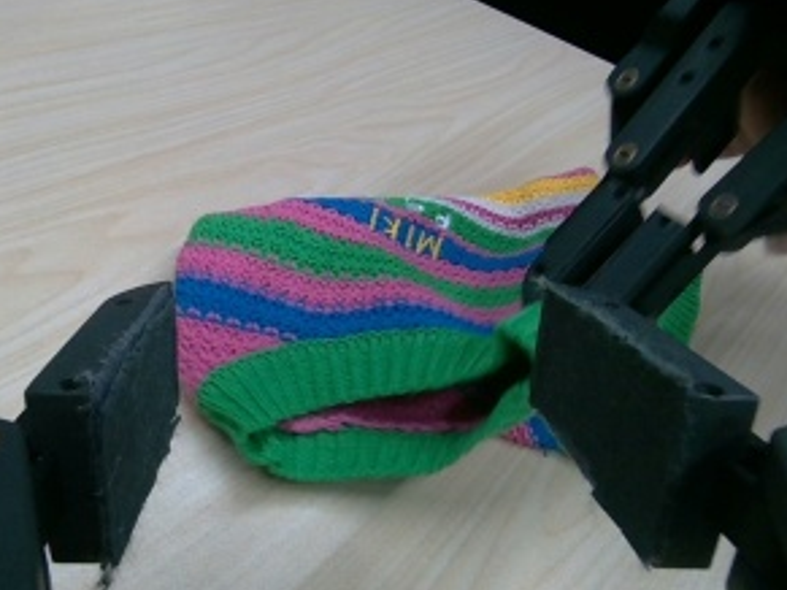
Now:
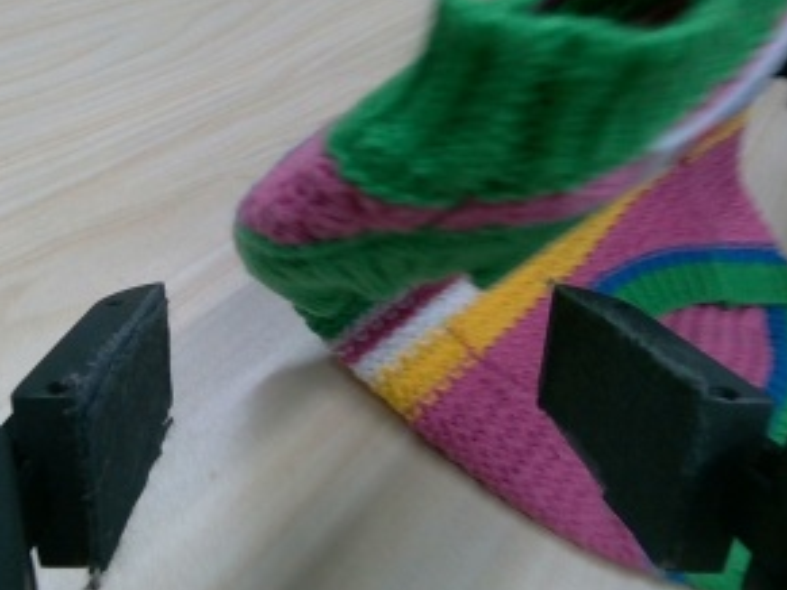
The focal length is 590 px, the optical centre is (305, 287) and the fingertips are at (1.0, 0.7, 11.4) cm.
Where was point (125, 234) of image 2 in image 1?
[198, 189]
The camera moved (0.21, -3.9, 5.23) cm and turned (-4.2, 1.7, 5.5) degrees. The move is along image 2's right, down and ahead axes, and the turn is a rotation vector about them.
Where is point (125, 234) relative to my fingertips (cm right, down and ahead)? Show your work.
Match in image 1: (198, 189)
Lens distortion: small
With the camera's turn undone = (198, 189) rotated by (4.2, -1.7, -5.5) degrees = (167, 155)
Shift in y = 155 - 234 = -79 px
Pixels from centre = 155 - 287 = -132 px
Depth = (focal length × move down - pixels from centre × move ahead) / shift = (590 × (-3.9) - (-132) × 5.23) / (-79) = (-2301 - (-690.36)) / (-79) = -1610.64 / (-79) = 20.4 cm
Right of the camera = (x - centre x) × depth / focal length = (125 - 305) × 20.4 / 590 = -6.2 cm
Down from the camera = (y - centre y) × depth / focal length = (234 - 287) × 20.4 / 590 = -1.8 cm
From the fingertips = (right, down, depth) - fingertips = (-6.2, -1.8, 20.4) - (1.0, 0.7, 11.4) = (-7.2, -2.5, 9.0) cm
Between the fingers? no
